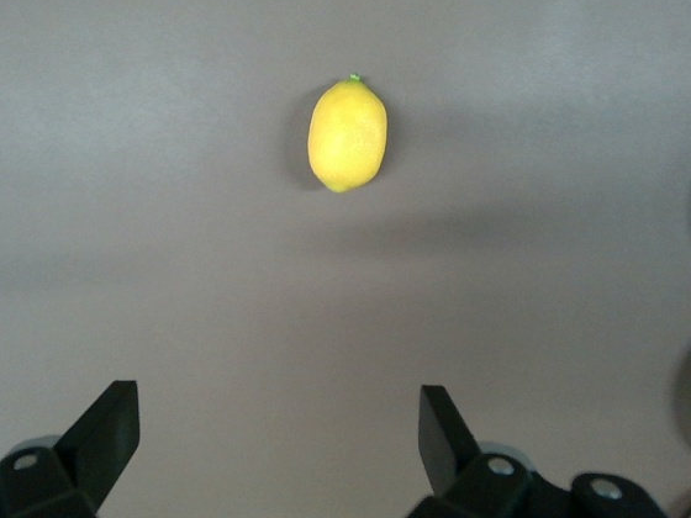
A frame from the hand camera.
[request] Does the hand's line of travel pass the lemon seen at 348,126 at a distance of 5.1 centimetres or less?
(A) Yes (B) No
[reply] B
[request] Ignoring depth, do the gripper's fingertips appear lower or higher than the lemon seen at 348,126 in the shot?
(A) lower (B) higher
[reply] A
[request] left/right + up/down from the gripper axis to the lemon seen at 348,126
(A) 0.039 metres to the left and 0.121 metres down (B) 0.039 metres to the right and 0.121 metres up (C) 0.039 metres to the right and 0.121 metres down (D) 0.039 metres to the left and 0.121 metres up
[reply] B
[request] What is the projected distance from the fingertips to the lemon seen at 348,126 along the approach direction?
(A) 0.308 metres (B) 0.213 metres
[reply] B
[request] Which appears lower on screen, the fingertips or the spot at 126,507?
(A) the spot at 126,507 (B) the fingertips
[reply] A
